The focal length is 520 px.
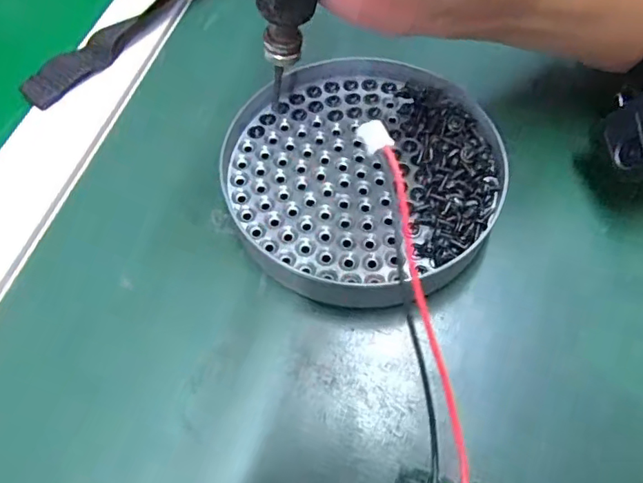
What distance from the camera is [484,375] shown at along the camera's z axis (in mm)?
189

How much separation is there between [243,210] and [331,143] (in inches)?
1.99

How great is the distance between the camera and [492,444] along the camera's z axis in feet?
0.586

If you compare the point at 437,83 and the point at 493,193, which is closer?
the point at 493,193

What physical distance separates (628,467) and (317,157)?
6.35 inches

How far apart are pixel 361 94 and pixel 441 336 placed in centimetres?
11.7

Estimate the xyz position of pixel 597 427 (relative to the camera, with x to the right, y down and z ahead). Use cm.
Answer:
(9.6, 6.5, 18.1)

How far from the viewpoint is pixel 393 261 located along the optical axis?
202 mm

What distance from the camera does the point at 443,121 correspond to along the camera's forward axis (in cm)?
22.8

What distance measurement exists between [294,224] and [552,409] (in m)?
0.116

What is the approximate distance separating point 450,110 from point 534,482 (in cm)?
14.9

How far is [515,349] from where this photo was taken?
0.637 ft

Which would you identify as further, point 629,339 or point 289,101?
point 289,101

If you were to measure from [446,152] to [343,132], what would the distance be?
0.046m

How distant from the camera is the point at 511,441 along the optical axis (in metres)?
0.179

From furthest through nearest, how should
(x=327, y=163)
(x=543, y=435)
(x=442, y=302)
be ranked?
(x=327, y=163) > (x=442, y=302) > (x=543, y=435)

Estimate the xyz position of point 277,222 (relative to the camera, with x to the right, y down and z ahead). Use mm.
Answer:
(-18, -8, 211)

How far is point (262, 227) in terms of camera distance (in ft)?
0.685

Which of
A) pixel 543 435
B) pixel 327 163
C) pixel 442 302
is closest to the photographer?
pixel 543 435

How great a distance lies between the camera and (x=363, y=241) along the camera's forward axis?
205 millimetres

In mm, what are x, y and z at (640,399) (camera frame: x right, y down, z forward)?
(113, 56, 185)

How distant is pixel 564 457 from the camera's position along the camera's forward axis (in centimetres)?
17.7
